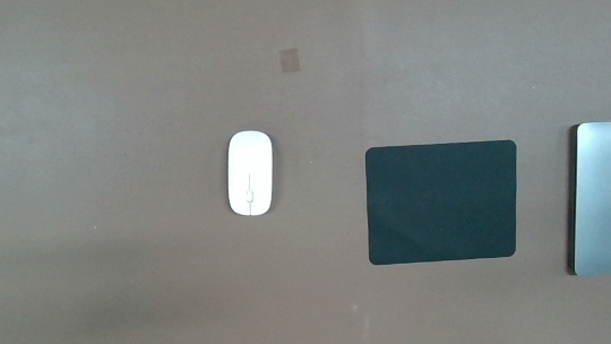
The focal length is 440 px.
Query: How wide is the white mouse at column 249, row 147 where the fingers would close on it?
1. 5.7 centimeters 2. 10.3 centimeters
Result: 1
Query: What length does the white mouse at column 249, row 147 have?
1. 11.3 centimeters 2. 45.9 centimeters 3. 28.8 centimeters 4. 18.1 centimeters
Result: 1
